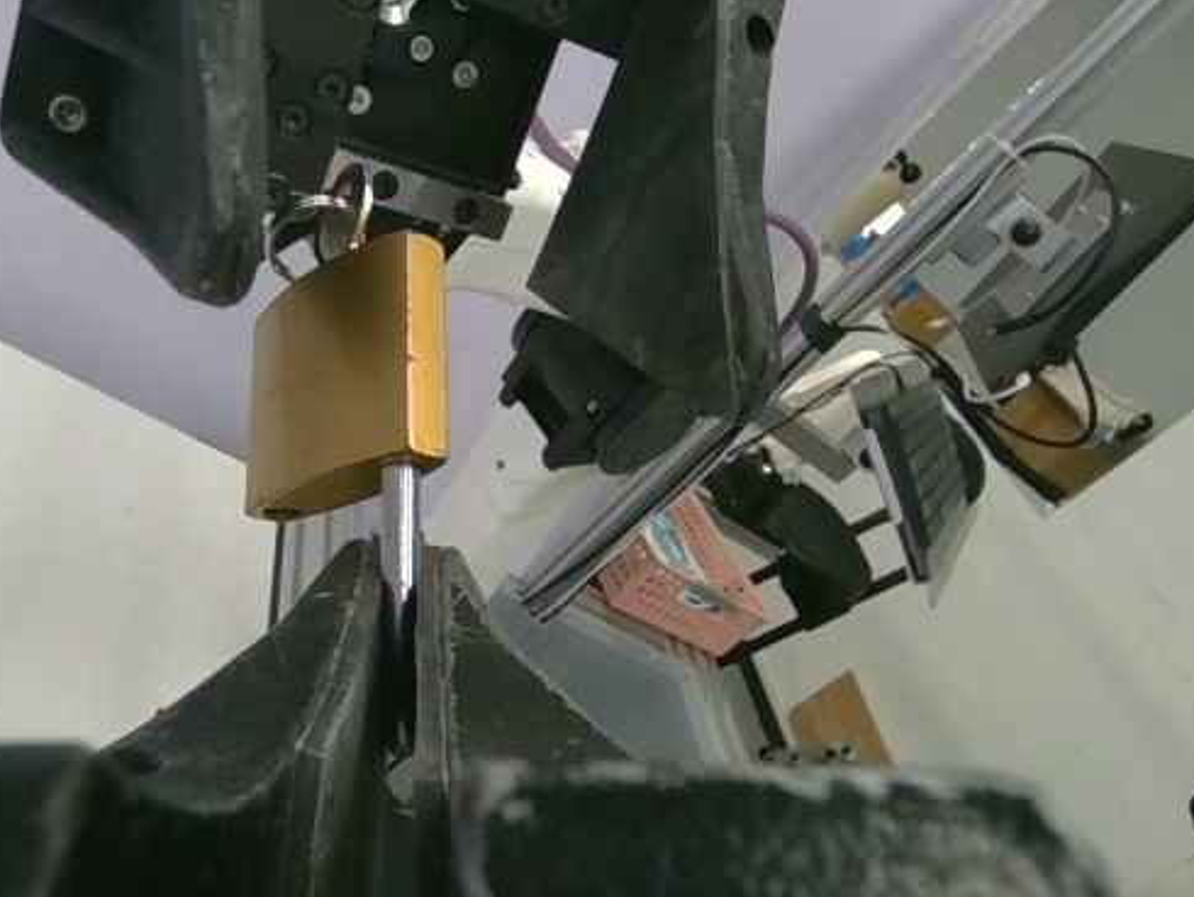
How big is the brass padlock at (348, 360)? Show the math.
True size ≈ 3.6 cm
Edge pixels: (348, 252), (348, 503)
Apparent size = 503 - 252 = 251 px
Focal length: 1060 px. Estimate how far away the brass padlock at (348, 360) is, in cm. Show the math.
Depth = focal length × true size / apparent size = 1060 × 3.6 / 251 = 15.2 cm
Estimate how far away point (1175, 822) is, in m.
2.061
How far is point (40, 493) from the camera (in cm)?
77.4
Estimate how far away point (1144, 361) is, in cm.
258.8
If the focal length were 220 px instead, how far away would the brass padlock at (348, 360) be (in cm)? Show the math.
Depth = focal length × true size / apparent size = 220 × 3.6 / 251 = 3.2 cm
